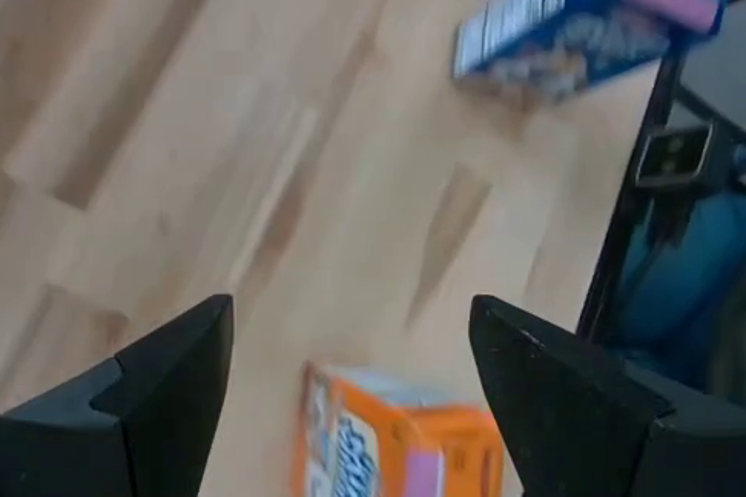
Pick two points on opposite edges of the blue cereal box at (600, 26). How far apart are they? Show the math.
True span ≈ 13.6 cm
Opposite edges: (461, 26), (719, 26)
Span in pixels = 719 − 461 = 258 px
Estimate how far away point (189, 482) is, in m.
0.081
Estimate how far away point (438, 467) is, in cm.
16.8
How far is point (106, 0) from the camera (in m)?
0.267
